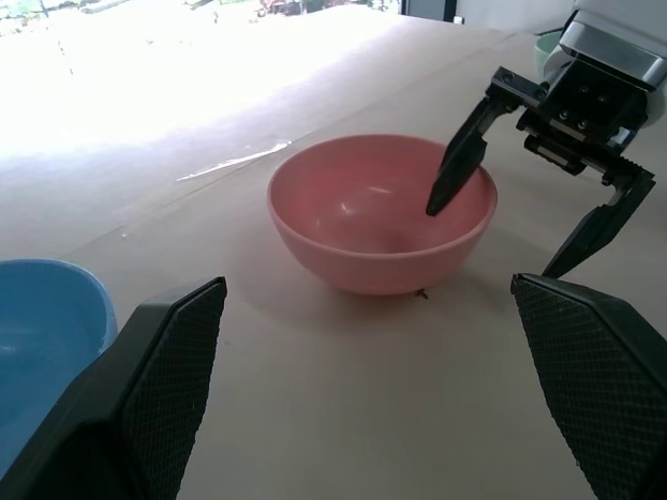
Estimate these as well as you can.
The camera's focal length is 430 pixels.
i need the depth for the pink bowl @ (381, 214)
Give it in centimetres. 29.5 centimetres
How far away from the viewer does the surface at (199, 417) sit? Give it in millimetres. 81 millimetres
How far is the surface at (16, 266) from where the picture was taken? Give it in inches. 8.3 inches
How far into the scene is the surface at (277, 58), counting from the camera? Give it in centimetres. 62.1 centimetres
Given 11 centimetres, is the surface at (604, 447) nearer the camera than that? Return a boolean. true
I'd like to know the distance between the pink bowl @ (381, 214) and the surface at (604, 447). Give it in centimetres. 23.3 centimetres
